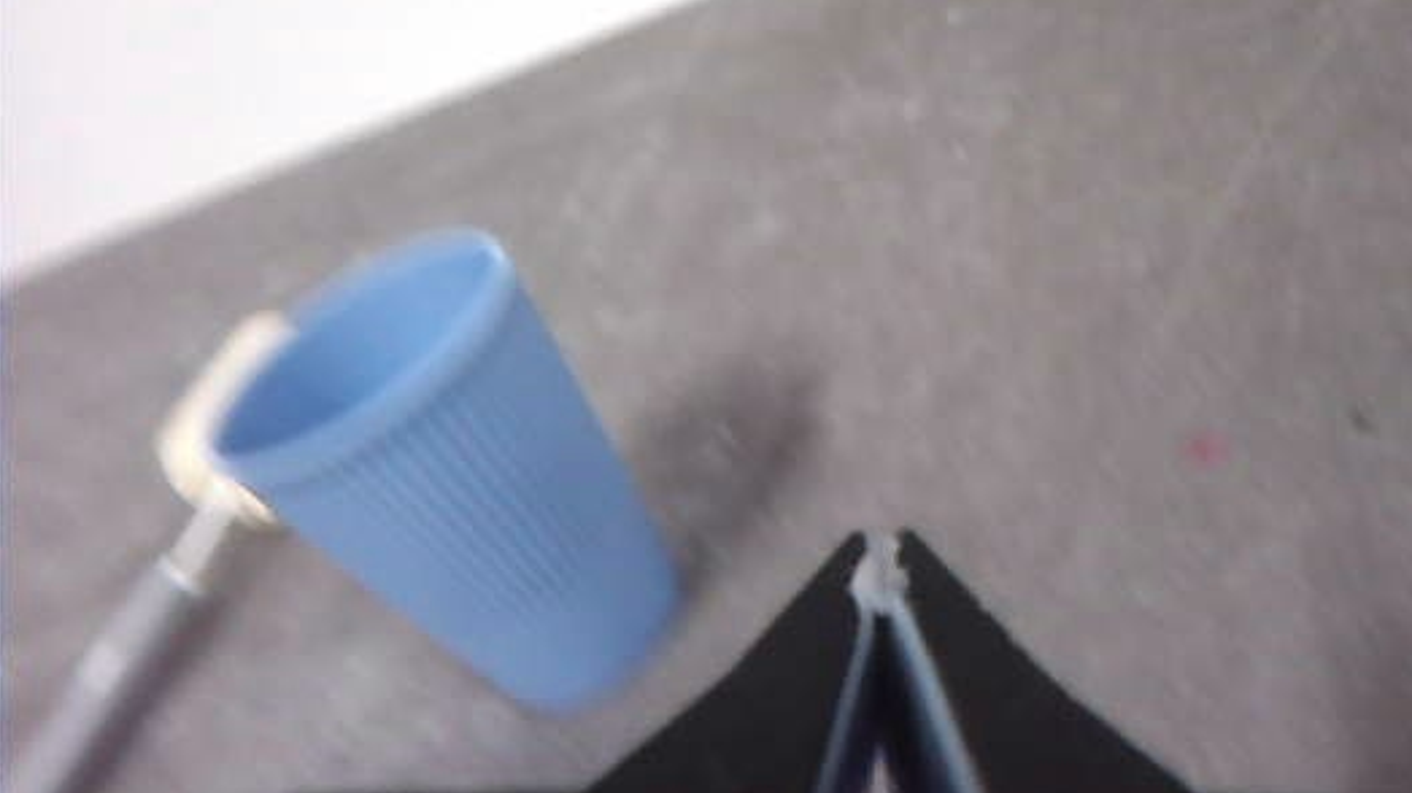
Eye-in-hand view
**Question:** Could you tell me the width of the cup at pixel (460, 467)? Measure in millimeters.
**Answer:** About 70 millimeters.

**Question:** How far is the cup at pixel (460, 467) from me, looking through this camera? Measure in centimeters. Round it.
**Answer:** About 28 centimeters.

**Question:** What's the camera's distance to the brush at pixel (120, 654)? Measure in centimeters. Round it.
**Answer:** About 42 centimeters.

